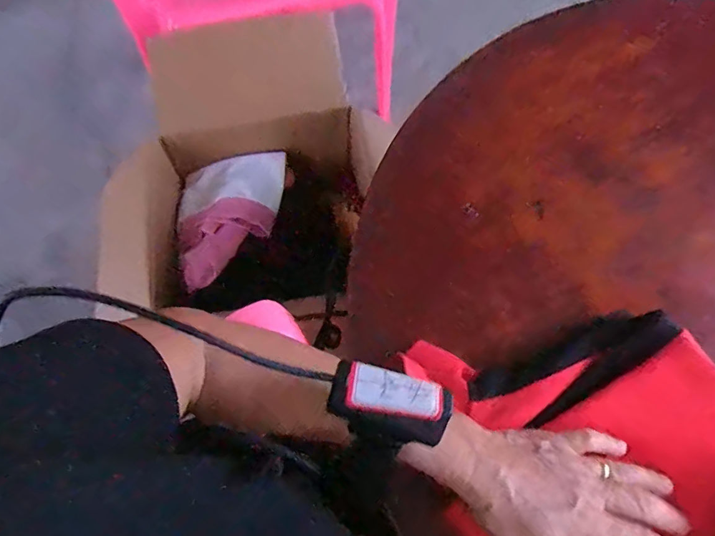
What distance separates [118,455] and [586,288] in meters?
0.40

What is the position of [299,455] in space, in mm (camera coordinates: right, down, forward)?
(-40, 126, 323)

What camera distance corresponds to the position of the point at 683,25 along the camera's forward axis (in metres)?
0.57

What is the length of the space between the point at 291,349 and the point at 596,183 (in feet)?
1.16

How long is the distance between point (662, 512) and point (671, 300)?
0.19 m

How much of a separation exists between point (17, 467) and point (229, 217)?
1.833ft

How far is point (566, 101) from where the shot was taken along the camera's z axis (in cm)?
54.2

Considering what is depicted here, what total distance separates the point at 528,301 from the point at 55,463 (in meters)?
0.38

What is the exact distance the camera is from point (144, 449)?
27.2cm

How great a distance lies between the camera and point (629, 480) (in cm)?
34.4

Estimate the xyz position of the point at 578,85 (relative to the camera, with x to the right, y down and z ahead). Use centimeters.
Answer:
(24.3, -20.3, 55.4)

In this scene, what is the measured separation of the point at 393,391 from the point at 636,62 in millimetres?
502

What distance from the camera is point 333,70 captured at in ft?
2.58

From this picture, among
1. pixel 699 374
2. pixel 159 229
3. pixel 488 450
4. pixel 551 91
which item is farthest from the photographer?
pixel 159 229

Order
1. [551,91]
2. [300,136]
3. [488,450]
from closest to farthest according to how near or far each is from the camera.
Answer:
[488,450] < [551,91] < [300,136]

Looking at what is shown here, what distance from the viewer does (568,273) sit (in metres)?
0.46

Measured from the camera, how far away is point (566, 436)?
1.187ft

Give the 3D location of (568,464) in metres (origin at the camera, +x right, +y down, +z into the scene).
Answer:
(0.142, 0.133, 0.339)

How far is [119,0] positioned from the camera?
0.76 meters

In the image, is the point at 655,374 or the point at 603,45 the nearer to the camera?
the point at 655,374

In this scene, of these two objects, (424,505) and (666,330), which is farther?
(666,330)

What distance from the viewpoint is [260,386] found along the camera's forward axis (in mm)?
317

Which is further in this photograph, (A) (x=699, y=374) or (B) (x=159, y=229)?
(B) (x=159, y=229)
